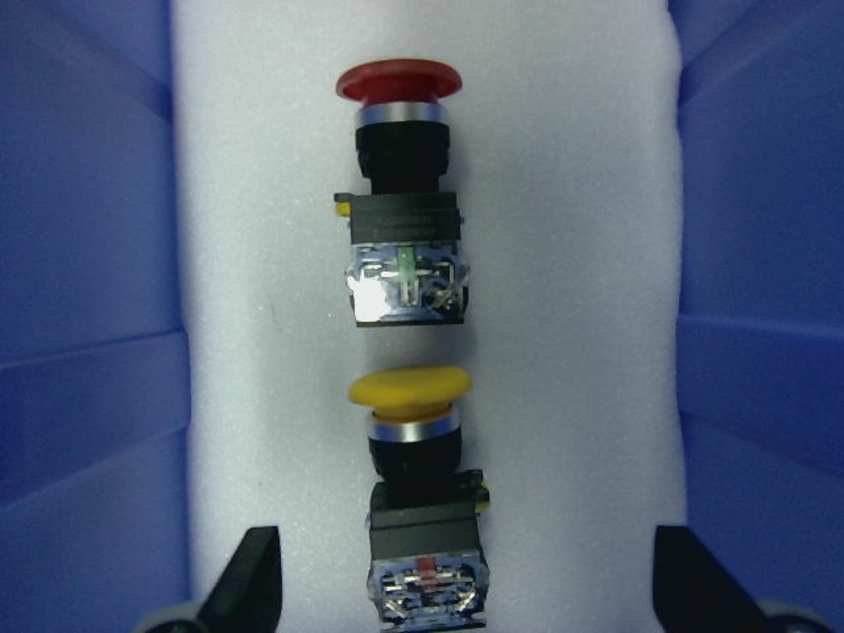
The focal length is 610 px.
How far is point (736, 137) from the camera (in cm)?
17.1
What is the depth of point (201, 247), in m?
0.210
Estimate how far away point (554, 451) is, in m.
0.212
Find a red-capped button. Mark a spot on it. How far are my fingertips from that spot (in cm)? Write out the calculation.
Where the fingertips would meet: at (472, 538), depth ≈ 16.0 cm
Red-capped button: at (391, 79), depth ≈ 17.5 cm
Ahead = object depth - fingertip depth = 17.5 - 16.0 = 1.5 cm
Right of the fingertips ≈ -2.2 cm
Down from the fingertips ≈ -12.6 cm
Total distance = sqrt(ahead^2 + right^2 + down^2) = sqrt(1.5^2 + (-2.2)^2 + (-12.6)^2) = 12.9 cm
